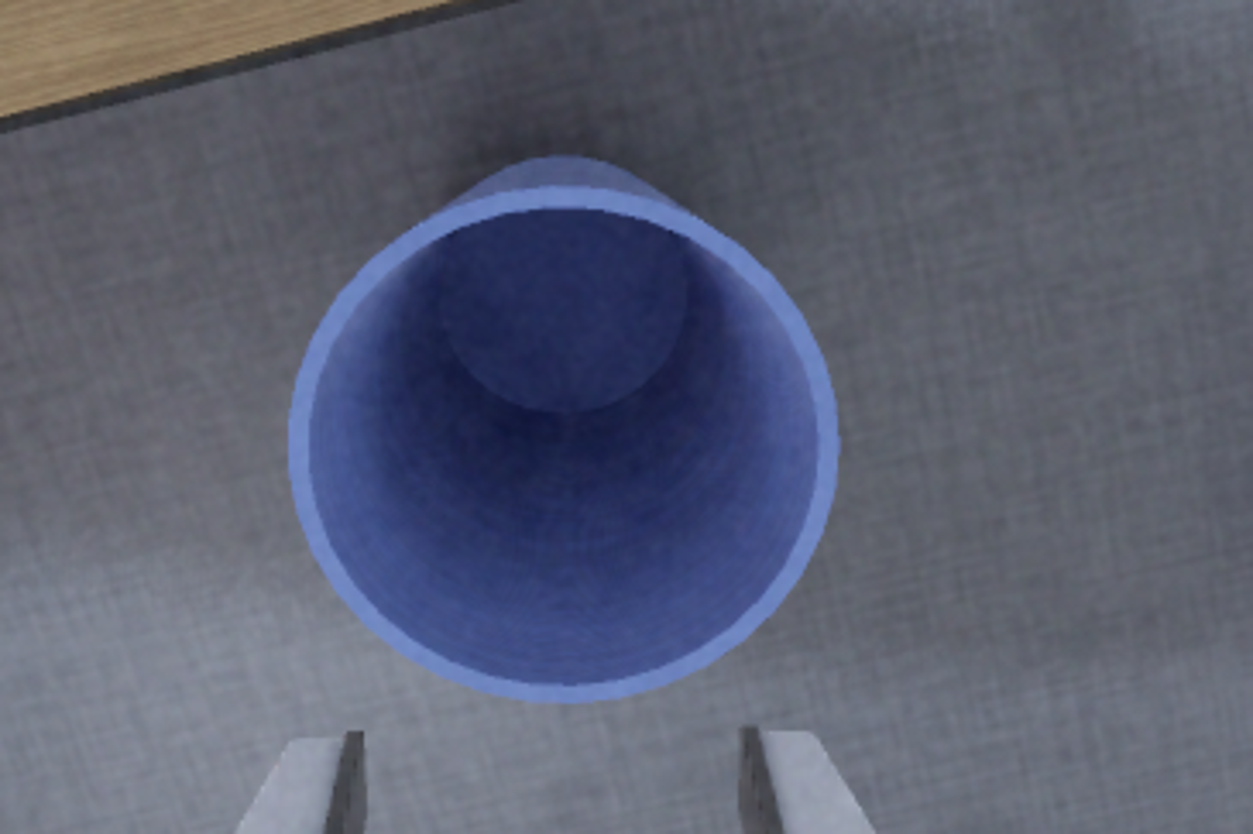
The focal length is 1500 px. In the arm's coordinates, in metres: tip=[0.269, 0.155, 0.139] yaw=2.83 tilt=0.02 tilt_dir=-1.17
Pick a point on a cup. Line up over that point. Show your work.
Cup: at (564, 437)
Where the gripper would land: (557, 285)
Gap right in the image ≈ 0.002 m
Gap up in the image ≈ -0.029 m
Image right, in the arm's axes = (cos(yaw), sin(yaw)) = (cos(2.83), sin(2.83)) = (-0.952, 0.307)
Image up, in the arm's axes = (-sin(yaw), cos(yaw)) = (-0.307, -0.952)
Move = gap right * image right + gap up * image up = 0.002 * (-0.952, 0.307) + (-0.029) * (-0.307, -0.952) = (0.007, 0.028) m
Goal = tip + move = (0.269, 0.155) + (0.007, 0.028) = (0.276, 0.183) m
Length of the move = sqrt(0.007^2 + 0.028^2) = 0.029 m
Lined up to begin with (within 0.02 m)? 0.029 >= 0.02, so no
